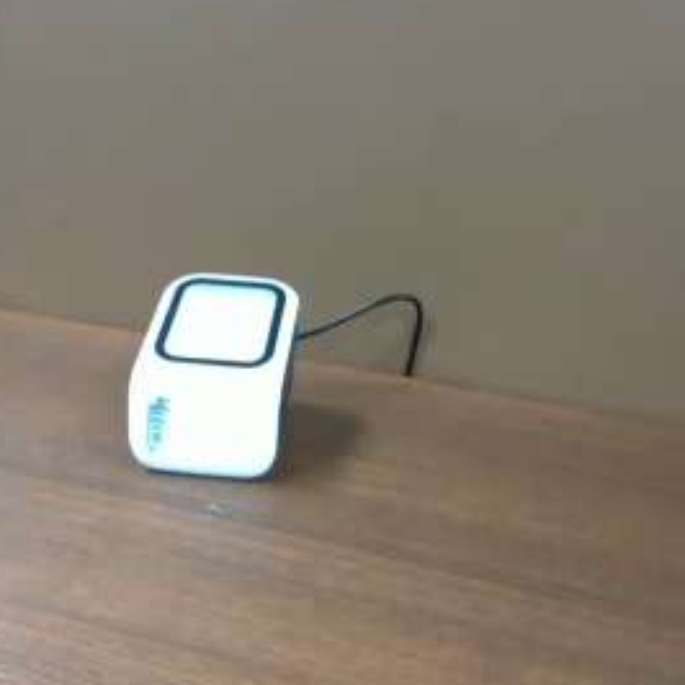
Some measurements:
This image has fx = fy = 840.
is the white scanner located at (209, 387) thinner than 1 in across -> No
